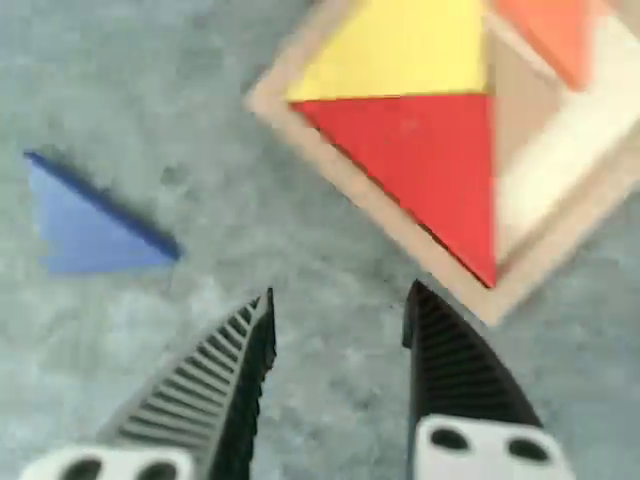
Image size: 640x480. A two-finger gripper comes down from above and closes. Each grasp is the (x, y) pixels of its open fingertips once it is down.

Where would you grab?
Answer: [[61, 297], [108, 163]]

